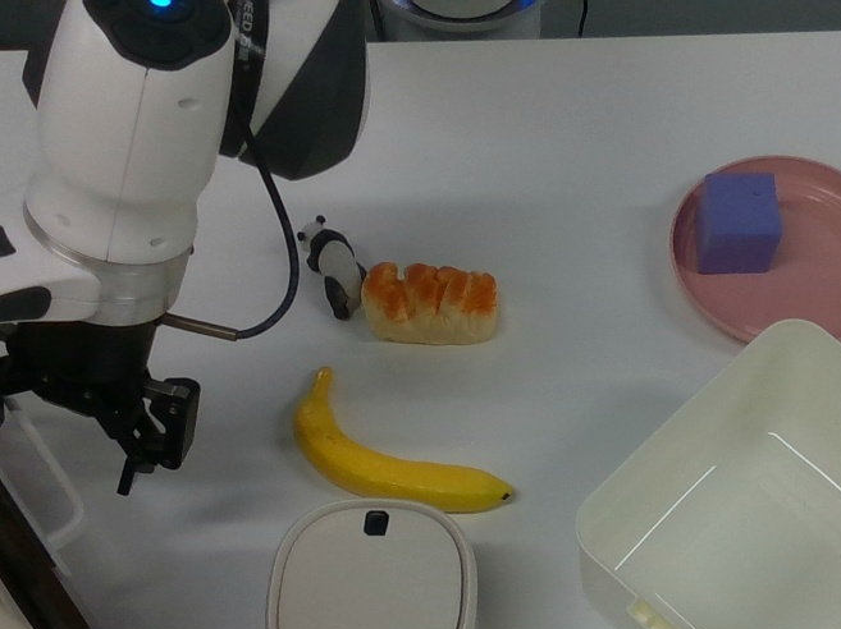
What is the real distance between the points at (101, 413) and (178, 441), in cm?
4.8
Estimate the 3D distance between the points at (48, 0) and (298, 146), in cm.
14.2
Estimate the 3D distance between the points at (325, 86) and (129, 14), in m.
0.133
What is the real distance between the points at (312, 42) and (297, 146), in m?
0.057
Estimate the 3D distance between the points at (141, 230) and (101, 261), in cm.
2.7
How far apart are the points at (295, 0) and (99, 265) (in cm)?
18.5
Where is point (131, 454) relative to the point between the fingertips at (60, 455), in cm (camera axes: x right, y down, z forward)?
5.7, -0.1, -2.7
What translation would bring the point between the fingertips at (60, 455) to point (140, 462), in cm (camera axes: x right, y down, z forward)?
6.1, 0.4, -2.3
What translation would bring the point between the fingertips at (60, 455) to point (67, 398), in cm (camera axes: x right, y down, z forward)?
2.8, -3.5, -5.5
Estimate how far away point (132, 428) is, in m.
0.724
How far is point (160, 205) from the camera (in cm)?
57.5
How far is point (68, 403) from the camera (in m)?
0.711
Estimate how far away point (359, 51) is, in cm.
64.4
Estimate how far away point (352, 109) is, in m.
0.649
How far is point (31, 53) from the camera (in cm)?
58.1
